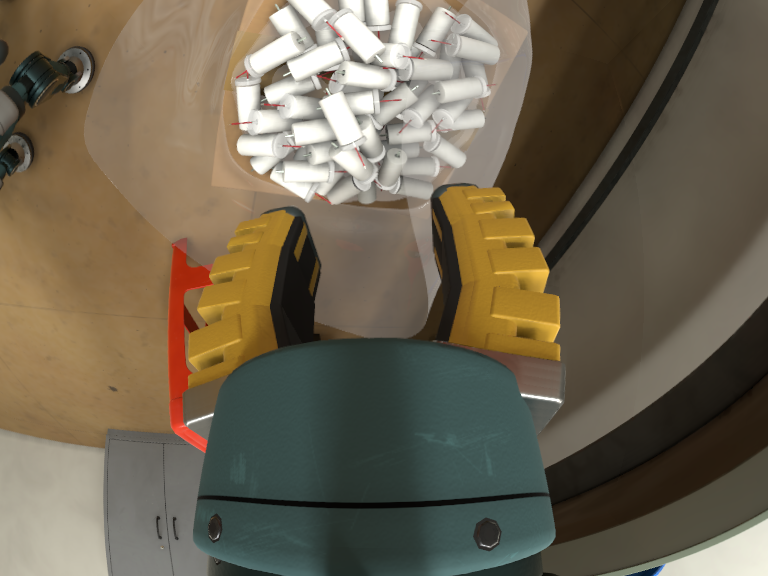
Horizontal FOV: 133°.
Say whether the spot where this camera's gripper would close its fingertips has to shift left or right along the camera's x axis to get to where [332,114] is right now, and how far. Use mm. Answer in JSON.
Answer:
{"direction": "left", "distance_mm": 31}

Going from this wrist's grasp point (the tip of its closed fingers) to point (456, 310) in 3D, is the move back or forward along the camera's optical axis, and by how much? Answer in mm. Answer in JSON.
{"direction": "back", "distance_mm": 44}

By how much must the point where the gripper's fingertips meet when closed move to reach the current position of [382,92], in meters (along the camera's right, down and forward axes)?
(0.003, -0.141, 0.116)

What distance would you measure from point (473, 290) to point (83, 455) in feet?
8.917

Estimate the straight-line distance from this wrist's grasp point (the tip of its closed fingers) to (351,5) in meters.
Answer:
0.193

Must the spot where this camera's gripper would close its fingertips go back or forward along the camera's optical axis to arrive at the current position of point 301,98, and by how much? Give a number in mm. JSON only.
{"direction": "forward", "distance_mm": 95}

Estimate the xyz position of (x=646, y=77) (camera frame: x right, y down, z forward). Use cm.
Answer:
(82.6, -66.2, 65.7)

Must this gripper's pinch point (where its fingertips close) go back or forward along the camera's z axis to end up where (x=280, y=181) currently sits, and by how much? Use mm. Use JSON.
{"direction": "forward", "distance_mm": 147}

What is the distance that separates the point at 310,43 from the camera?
19.0cm

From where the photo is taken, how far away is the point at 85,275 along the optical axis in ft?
2.203

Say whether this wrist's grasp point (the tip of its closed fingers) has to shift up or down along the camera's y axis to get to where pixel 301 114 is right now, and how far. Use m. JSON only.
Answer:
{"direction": "up", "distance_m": 0.114}

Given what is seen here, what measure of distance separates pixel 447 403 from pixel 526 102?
34.48 inches

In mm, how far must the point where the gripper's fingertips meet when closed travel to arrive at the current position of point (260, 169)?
188

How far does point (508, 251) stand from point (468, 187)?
1.42 inches

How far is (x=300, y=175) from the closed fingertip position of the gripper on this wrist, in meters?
0.165

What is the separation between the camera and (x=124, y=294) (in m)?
0.768

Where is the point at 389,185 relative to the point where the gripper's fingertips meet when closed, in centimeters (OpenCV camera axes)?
(0.9, -7.9, 17.6)

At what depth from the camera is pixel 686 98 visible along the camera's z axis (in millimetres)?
554

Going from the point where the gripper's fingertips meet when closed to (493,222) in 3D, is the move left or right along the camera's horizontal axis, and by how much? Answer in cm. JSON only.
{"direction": "right", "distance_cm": 3.6}

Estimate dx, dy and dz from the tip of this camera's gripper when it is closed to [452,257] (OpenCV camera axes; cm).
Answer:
(2.2, 0.7, -3.1)
